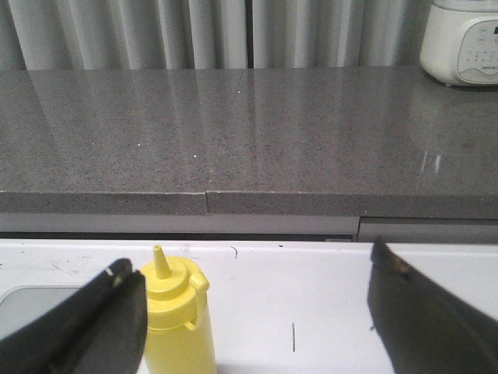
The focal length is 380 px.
Sideways move to line up with the bottle, please.
Answer:
About 5.8 cm to the left, I think.
how far forward must the claw go to be level with the bottle
Answer:
14.5 cm along the approach axis.
